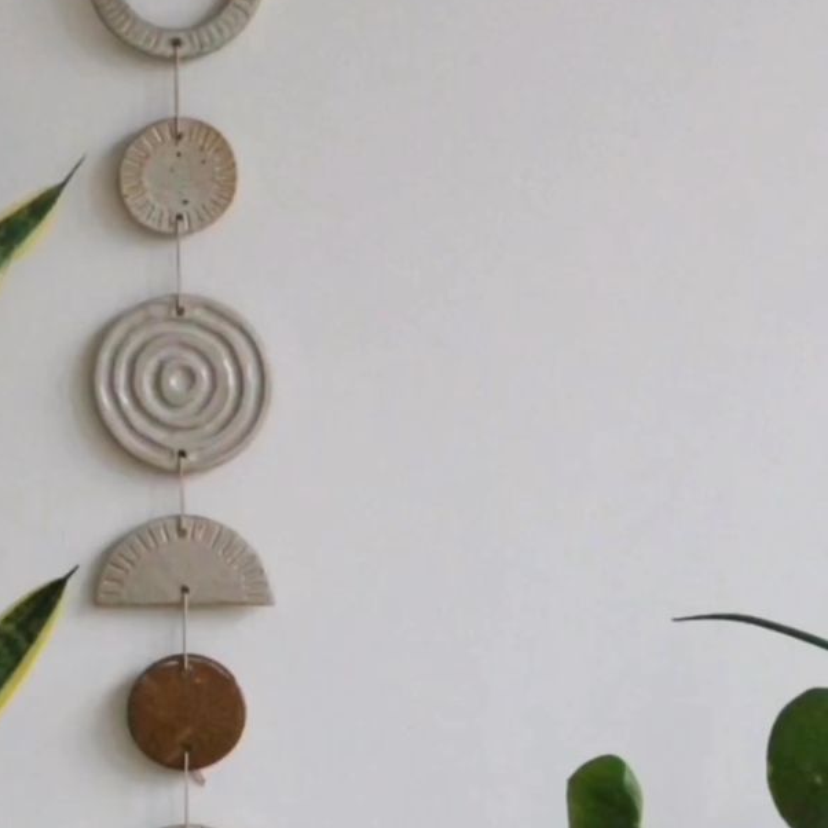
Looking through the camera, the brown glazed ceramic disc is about 1.47 m away.
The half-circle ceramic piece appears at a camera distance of 1.48 m.
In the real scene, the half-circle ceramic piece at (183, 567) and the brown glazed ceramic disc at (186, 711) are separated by 0.07 m, point to point.
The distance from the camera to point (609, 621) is 1.50 m.
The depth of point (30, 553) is 1.49 m.
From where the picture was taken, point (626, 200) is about 1.52 m away.
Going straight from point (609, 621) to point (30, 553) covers 0.27 m.
